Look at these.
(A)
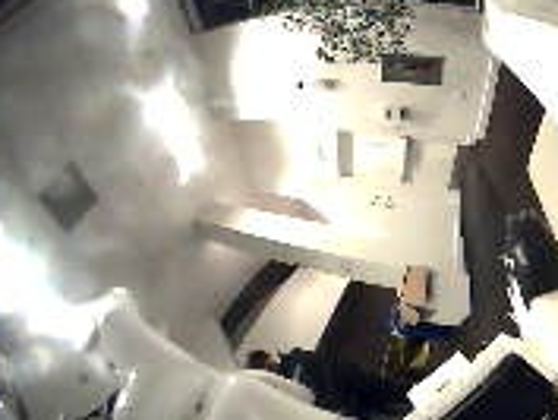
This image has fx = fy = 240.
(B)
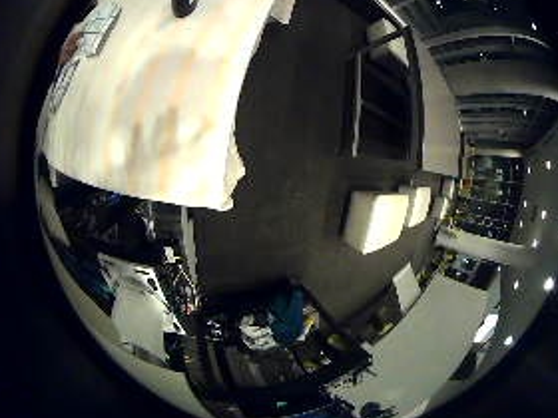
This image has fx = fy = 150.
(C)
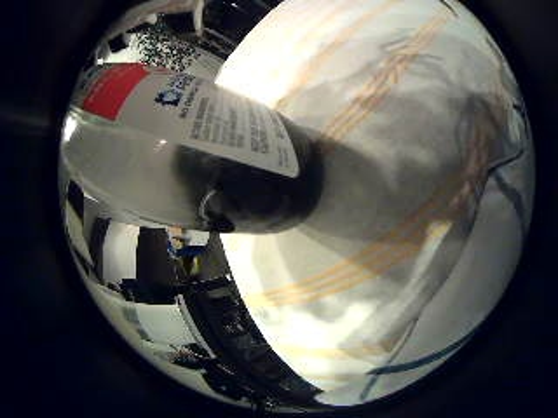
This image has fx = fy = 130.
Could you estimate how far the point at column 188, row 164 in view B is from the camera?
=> 0.22 m
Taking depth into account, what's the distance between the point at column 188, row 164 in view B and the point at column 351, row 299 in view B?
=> 2.37 m
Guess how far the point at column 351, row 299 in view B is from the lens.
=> 1.83 m
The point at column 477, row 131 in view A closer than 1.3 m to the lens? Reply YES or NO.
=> NO
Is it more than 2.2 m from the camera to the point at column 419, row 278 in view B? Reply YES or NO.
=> YES
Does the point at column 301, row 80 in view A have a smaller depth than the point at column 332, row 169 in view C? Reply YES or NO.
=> NO
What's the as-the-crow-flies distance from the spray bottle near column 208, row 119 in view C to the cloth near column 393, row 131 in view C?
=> 0.08 m
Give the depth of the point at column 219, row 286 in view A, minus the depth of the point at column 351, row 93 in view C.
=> 4.64 m
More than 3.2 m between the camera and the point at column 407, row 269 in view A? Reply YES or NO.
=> NO
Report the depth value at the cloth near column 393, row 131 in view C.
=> 0.06 m
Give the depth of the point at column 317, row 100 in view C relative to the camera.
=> 0.09 m
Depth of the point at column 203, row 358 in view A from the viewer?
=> 4.23 m
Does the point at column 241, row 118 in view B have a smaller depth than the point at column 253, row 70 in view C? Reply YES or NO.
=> NO
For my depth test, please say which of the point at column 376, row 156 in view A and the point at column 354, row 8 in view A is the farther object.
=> The point at column 376, row 156 in view A
